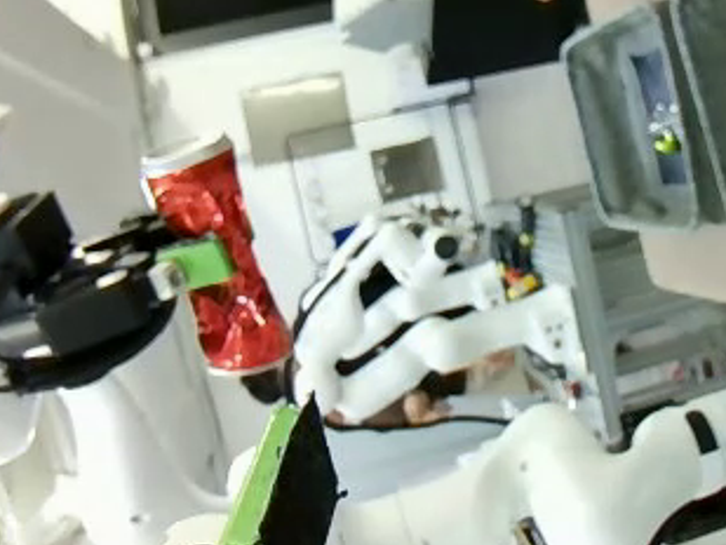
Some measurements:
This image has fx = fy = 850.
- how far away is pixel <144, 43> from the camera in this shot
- Approximately 592.1 centimetres.
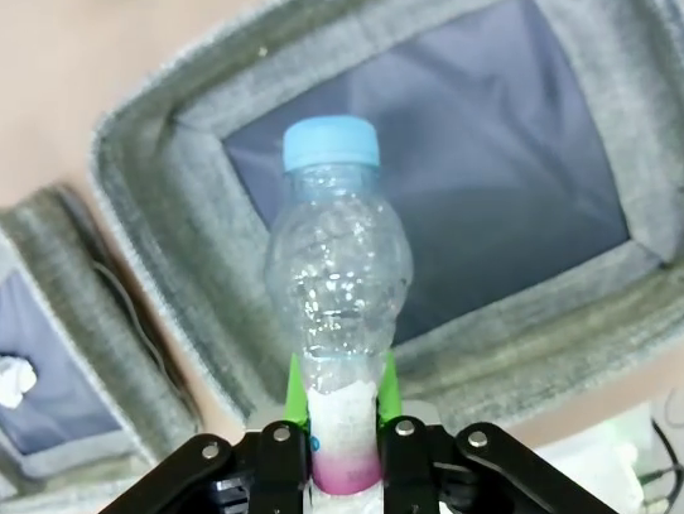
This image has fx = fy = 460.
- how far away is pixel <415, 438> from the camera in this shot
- Approximately 10.4 centimetres.
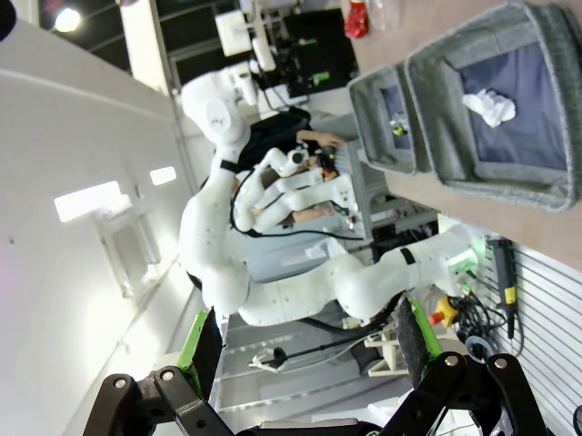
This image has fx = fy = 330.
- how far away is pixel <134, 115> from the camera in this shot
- Approximately 356.4 centimetres.
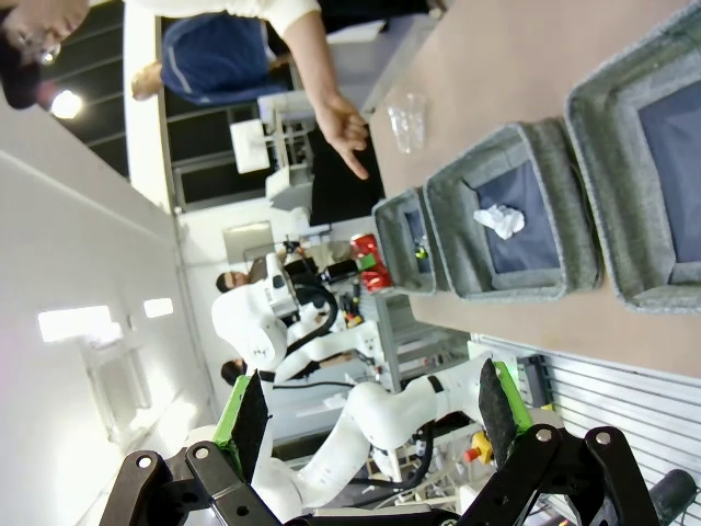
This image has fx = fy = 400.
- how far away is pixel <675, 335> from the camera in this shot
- Approximately 32.5 centimetres.
